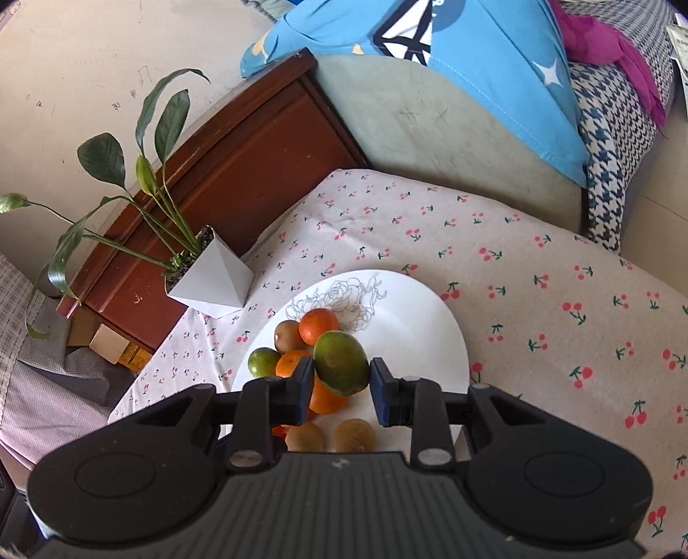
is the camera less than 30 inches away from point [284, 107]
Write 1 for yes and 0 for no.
1

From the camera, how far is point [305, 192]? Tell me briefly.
Point [305, 192] sits 17.4 inches from the camera.

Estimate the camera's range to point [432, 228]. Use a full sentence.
The distance from the camera to point [432, 228] comes out to 10.5 inches.

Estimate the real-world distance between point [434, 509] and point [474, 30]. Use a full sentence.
The direct distance between point [434, 509] and point [474, 30] works out to 9.9 inches.

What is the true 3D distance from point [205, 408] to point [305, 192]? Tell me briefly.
The distance separating point [205, 408] and point [305, 192] is roughly 15.9 inches.

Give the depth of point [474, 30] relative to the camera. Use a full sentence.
From where the picture was taken, point [474, 30] is about 5.9 inches away.

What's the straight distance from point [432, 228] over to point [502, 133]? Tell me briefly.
Point [432, 228] and point [502, 133] are 4.1 inches apart.

